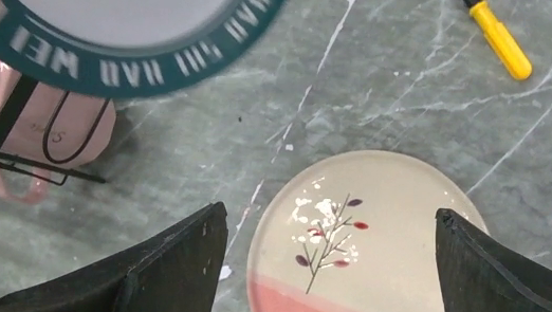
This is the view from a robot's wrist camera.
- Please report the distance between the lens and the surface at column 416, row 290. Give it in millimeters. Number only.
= 372
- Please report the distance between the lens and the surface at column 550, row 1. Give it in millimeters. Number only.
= 406
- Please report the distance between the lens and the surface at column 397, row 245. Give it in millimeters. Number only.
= 383
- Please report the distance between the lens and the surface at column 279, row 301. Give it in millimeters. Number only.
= 393
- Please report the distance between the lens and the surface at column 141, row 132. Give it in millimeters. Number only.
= 458
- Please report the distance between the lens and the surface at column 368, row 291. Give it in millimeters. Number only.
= 380
